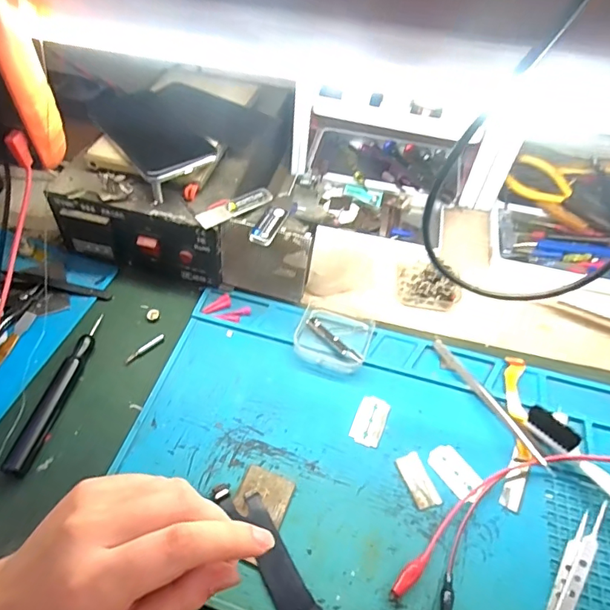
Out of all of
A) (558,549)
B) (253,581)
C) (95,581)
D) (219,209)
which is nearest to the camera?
(95,581)

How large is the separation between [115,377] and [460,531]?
28.9 centimetres

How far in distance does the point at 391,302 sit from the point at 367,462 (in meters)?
0.169

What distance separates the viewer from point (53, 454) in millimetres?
339

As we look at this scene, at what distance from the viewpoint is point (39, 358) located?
1.273ft

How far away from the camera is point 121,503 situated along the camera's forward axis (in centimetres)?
21.7

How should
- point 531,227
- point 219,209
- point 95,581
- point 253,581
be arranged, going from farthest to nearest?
point 531,227, point 219,209, point 253,581, point 95,581

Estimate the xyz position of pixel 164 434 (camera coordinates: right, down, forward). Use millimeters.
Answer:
(-109, 101, 356)

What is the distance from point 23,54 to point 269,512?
0.343 meters

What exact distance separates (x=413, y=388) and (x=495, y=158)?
0.278 metres

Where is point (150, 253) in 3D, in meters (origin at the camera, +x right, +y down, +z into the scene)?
(-0.146, -0.048, 0.433)

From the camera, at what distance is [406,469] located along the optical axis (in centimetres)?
35.7

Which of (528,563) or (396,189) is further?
(396,189)

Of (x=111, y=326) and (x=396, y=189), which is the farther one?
(x=396, y=189)

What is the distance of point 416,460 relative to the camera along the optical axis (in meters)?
0.362

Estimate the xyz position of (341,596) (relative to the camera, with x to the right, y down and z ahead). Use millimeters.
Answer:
(22, 186, 300)

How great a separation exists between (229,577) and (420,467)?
184 millimetres

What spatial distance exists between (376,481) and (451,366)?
127mm

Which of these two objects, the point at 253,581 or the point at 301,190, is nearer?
the point at 253,581

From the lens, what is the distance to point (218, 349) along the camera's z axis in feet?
1.351

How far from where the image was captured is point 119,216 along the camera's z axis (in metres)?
0.402

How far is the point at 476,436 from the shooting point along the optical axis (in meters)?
0.380

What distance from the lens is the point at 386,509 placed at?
1.111ft
